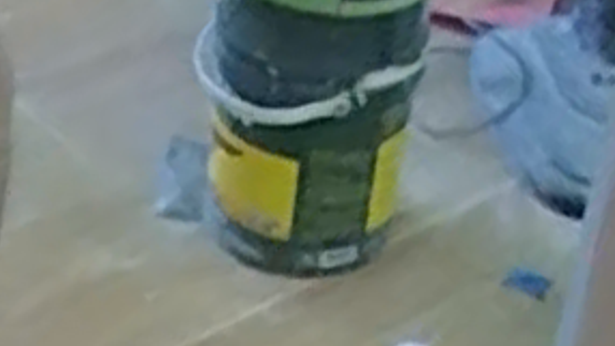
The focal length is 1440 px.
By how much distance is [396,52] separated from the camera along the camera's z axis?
1138mm

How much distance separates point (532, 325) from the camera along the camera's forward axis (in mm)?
1175

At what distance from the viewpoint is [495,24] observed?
5.155 feet

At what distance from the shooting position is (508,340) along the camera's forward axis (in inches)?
45.52

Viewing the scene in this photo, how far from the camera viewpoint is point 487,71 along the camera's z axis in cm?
151.7

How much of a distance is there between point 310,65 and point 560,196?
0.340 meters

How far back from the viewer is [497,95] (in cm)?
143.6

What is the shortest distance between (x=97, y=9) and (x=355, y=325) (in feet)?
2.159

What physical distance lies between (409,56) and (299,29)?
107mm

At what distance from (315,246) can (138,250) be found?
15.6 cm

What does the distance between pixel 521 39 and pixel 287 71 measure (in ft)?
1.593

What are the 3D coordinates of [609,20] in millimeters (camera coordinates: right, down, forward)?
(299, -151, 1424)

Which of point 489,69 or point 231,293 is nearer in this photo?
point 231,293

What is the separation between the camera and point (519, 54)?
1508 millimetres

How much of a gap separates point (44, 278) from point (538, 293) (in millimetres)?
421

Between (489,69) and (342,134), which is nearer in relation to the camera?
(342,134)

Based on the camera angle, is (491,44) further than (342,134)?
Yes

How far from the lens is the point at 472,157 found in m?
1.425

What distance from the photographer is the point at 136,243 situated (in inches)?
49.17

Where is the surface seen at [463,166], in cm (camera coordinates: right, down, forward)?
(15.4, -0.7, 142.2)

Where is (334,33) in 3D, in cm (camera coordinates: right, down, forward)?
(2.1, -10.8, 110.3)
